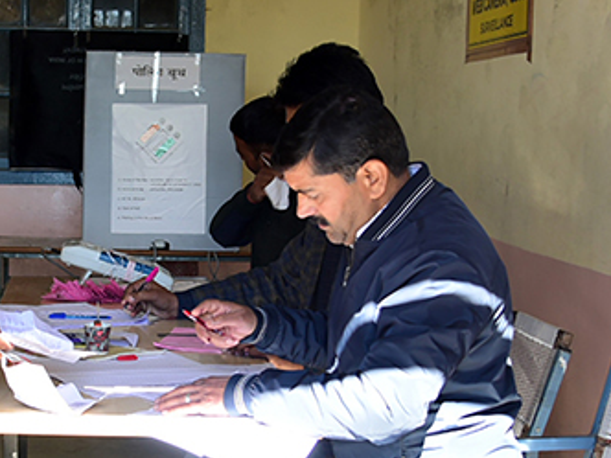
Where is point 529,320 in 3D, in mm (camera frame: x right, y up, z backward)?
(527, -218, -2987)

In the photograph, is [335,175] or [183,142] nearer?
[335,175]

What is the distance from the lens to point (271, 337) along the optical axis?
2.72 meters

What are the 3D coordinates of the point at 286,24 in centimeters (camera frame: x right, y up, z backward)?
(-10, 106, -663)

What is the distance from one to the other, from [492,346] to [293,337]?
2.18 ft

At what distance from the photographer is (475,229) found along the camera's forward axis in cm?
221

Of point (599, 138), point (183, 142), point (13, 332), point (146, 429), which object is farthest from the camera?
point (183, 142)

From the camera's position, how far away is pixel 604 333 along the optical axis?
3.13 metres

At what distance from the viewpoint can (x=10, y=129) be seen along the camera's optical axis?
21.3 feet

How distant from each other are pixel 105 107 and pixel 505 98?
1.47 m

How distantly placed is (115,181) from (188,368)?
2.25 m

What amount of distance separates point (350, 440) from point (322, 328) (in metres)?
0.68

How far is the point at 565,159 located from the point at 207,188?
1.65 metres

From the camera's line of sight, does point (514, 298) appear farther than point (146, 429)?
Yes

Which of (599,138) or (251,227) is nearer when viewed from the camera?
(599,138)

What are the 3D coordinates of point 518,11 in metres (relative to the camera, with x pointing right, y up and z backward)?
(0.63, 0.64, -3.81)

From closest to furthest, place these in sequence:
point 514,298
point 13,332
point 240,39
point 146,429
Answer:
point 146,429 → point 13,332 → point 514,298 → point 240,39

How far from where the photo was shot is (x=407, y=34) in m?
5.33

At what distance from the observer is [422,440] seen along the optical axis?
2.14 m

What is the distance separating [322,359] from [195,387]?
2.35 feet

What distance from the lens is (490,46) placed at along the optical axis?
408cm

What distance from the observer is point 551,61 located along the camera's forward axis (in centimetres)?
352

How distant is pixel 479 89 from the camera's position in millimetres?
4205
